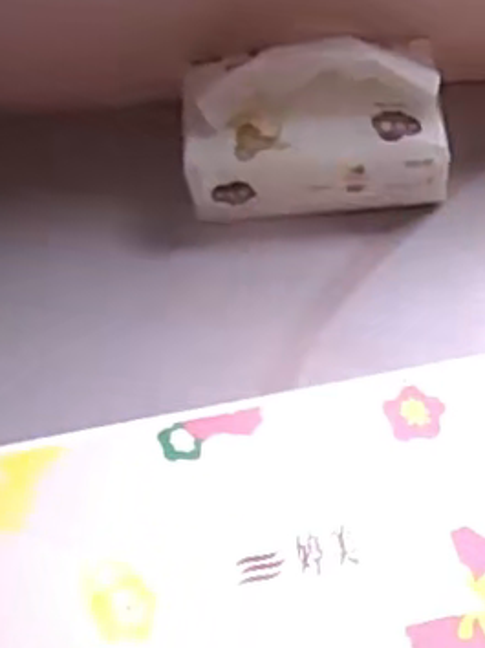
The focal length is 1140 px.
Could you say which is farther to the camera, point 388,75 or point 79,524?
point 388,75

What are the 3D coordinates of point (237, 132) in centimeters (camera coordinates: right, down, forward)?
(-0.3, -11.2, 67.0)

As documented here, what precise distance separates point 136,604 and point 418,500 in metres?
0.142

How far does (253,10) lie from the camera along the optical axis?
2.339ft

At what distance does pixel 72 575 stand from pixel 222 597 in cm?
6.9

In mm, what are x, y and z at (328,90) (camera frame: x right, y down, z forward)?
(50, -135, 656)

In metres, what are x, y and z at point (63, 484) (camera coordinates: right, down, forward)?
(-0.085, 0.077, 0.560)

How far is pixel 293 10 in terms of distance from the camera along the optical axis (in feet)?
2.367

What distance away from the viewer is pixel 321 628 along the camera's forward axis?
0.515 metres

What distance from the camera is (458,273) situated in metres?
0.696

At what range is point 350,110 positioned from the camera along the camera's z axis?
0.658 m

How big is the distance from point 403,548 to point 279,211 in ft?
0.785

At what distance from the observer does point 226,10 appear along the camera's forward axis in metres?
0.706

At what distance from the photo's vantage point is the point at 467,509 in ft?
1.791

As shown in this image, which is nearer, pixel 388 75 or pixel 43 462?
pixel 43 462

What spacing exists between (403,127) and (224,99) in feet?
0.349

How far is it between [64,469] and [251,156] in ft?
0.712

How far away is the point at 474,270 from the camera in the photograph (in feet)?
2.282

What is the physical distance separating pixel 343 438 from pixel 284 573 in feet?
0.254

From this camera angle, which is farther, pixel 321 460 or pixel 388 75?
pixel 388 75

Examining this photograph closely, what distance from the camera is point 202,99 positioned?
0.673 metres
